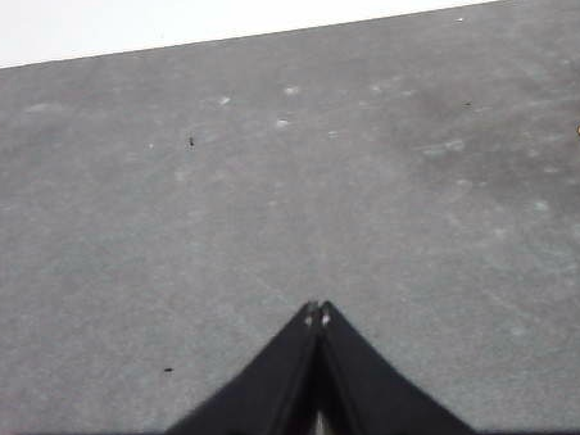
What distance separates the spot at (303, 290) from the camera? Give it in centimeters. 32.1 cm
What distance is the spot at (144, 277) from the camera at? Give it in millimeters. 347 mm
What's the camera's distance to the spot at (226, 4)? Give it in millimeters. 696 mm
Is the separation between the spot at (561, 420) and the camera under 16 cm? No
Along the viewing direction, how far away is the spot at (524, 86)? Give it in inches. 20.0 in
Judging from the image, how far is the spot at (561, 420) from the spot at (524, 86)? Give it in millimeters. 350 mm
